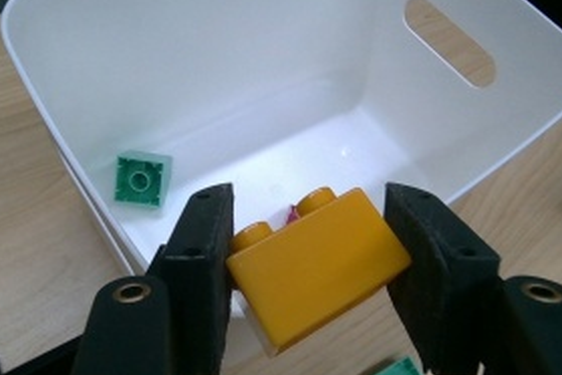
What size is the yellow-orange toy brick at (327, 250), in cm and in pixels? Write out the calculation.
True span ≈ 3.3 cm
Opposite edges: (247, 299), (382, 218)
Apparent span = √((382 - 247)² + (299 - 218)²) = 157 px
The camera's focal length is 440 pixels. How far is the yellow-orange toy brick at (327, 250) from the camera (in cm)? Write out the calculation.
Distance = focal length × true span / apparent span = 440 × 3.3 / 157 = 9.2 cm
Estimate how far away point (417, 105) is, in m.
0.337
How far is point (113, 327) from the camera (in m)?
0.061
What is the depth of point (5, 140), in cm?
31.2
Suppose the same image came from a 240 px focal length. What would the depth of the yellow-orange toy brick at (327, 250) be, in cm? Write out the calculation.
Distance = focal length × true span / apparent span = 240 × 3.3 / 157 = 5.0 cm
